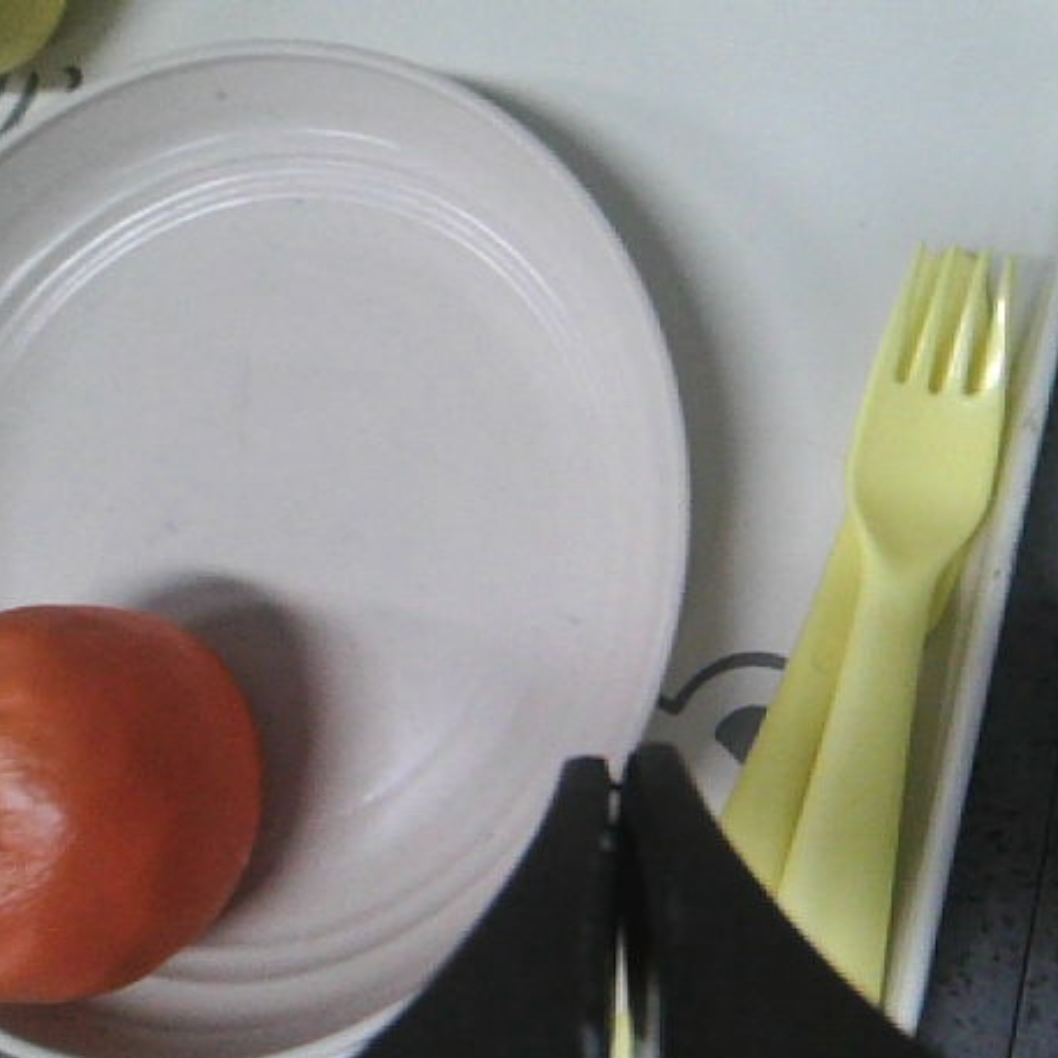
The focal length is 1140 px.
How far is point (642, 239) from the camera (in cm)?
22.8
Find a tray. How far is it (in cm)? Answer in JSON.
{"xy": [769, 151], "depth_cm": 22.4}
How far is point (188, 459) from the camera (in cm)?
24.6
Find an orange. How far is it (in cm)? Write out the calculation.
Position in the image: (75, 758)
Opposite edges: (71, 607), (71, 998)
Size in the image = 998 - 607 = 391 px
Real size ≈ 6.4 cm
Depth = focal length · real size / size in the image = 1140 · 6.4 / 391 = 18.7 cm
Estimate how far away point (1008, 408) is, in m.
0.196
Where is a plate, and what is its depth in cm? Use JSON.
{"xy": [276, 353], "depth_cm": 24.5}
